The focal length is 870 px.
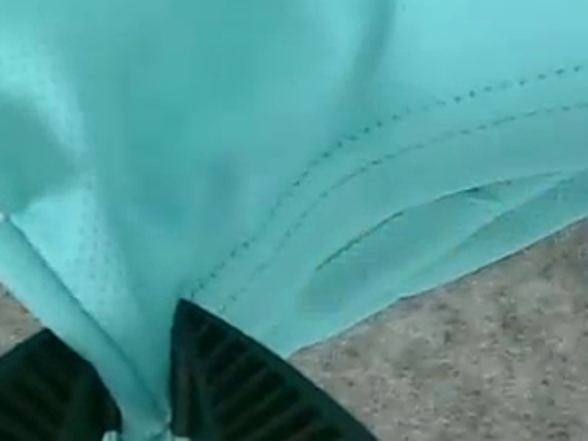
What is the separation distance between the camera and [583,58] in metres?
0.139

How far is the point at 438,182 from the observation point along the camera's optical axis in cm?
14.6

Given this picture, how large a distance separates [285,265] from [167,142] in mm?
30

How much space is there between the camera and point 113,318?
0.396ft

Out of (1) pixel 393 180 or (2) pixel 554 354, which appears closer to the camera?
(1) pixel 393 180

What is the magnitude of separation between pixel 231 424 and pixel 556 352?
9.6 cm

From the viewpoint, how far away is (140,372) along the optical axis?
0.400 ft

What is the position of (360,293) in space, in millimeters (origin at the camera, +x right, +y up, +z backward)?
(12, -13, -156)

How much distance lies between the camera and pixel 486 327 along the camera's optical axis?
17.7 centimetres

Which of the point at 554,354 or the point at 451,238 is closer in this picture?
the point at 451,238

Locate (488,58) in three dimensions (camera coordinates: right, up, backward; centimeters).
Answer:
(3.1, 2.6, -14.0)

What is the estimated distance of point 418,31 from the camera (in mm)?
139

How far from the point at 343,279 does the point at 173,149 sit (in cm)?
3.9

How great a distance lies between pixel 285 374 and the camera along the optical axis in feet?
0.367

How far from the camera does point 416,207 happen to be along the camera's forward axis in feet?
0.489

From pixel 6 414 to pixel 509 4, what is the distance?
0.308 ft

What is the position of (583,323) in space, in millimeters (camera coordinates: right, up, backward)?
(55, -20, -175)

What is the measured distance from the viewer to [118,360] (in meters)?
0.119

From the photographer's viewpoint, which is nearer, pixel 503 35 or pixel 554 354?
pixel 503 35

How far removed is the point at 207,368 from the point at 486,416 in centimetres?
9.4

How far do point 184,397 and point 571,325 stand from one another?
9.0cm
